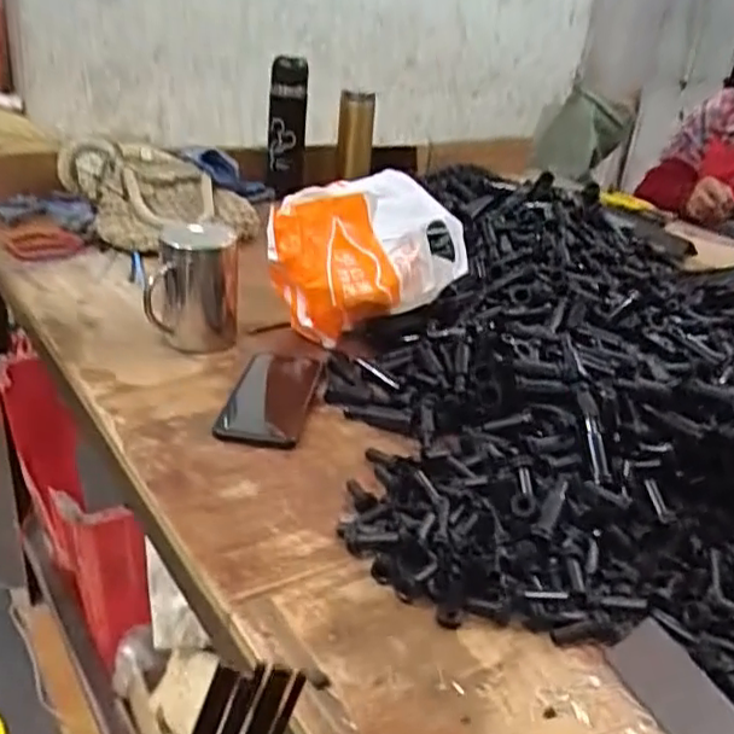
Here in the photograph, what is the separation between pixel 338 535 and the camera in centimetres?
56.2

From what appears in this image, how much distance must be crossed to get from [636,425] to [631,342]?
16.1 cm

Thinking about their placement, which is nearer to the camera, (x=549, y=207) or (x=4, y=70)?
(x=549, y=207)

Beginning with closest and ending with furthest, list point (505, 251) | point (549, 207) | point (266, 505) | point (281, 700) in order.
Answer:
point (281, 700), point (266, 505), point (505, 251), point (549, 207)

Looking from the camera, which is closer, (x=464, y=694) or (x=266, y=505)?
(x=464, y=694)

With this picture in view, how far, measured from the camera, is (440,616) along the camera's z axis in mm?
499

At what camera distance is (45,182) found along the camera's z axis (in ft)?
3.659

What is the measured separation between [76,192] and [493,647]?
2.849ft

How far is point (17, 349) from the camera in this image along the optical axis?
1.234 m

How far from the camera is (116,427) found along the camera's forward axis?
66.9cm

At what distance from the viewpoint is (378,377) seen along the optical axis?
0.760m

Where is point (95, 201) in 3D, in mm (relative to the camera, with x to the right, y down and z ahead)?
(-373, -228, 1051)

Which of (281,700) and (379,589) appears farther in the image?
(379,589)

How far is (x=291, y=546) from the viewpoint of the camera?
552 mm

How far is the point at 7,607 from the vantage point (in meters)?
1.426

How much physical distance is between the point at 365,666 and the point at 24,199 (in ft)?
2.987

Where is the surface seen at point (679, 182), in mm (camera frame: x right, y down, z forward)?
(664, -391, 1625)

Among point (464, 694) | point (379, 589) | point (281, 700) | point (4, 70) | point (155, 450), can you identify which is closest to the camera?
point (281, 700)

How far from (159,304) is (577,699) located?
1.963ft

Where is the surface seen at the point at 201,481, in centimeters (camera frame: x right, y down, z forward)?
(-13.3, 9.1, 61.0)

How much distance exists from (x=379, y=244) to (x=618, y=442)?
1.035 feet

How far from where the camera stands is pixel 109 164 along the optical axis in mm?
1105

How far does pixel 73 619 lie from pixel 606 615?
93.4cm
